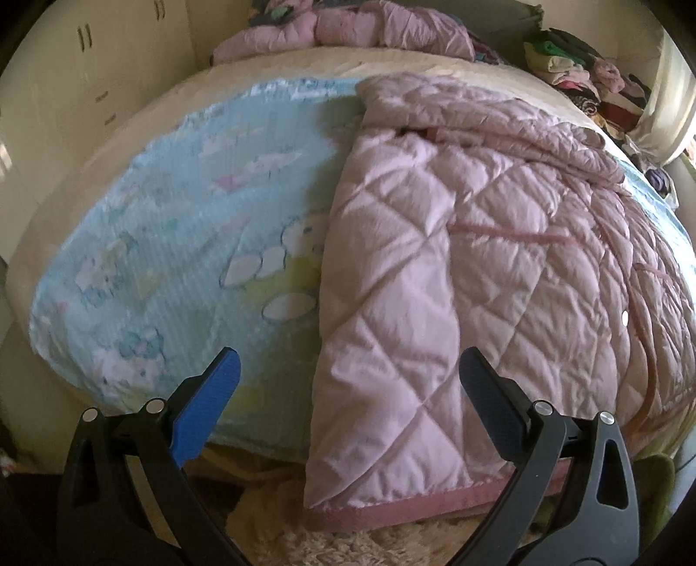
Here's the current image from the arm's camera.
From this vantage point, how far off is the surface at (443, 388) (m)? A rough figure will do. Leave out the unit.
0.13

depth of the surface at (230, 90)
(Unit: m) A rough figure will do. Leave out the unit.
0.56

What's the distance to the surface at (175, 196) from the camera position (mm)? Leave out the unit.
264

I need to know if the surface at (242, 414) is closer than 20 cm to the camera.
yes

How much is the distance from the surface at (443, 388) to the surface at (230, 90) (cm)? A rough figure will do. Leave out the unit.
82

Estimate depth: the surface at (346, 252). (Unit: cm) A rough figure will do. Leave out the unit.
17

